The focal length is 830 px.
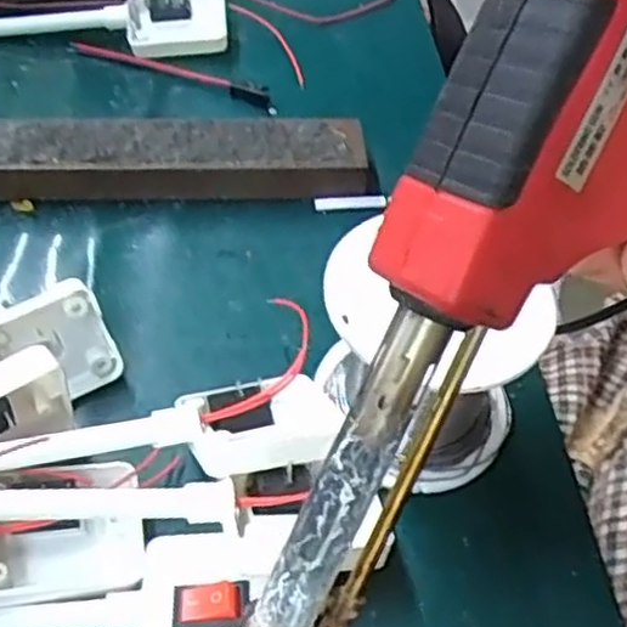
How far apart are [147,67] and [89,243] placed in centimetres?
11.3

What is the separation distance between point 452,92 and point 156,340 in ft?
0.553

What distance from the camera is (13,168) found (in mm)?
323

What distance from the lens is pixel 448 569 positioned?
261 millimetres

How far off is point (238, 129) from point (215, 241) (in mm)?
50

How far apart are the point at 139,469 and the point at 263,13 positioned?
0.831 ft

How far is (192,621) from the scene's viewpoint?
0.735ft

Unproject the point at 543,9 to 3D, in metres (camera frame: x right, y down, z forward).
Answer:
(0.043, -0.057, 0.153)

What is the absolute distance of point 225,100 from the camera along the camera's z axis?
381 mm

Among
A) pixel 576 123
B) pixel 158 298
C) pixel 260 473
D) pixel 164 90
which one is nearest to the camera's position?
pixel 576 123

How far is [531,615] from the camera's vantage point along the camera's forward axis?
25.3cm

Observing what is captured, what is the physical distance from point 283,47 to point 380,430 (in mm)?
277

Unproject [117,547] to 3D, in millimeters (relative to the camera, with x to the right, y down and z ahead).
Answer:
(-58, 69, 248)

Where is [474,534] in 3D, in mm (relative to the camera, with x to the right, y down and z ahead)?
(51, 69, 267)

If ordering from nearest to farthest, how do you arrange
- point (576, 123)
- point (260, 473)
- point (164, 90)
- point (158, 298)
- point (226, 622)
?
point (576, 123)
point (226, 622)
point (260, 473)
point (158, 298)
point (164, 90)

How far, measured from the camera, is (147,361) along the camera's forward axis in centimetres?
29.3

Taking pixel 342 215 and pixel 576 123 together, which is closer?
pixel 576 123

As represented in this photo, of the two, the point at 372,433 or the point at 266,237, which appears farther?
the point at 266,237

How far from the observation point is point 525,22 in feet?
0.510

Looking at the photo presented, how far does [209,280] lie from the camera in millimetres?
323

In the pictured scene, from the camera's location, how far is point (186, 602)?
0.746ft

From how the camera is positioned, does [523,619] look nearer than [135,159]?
Yes
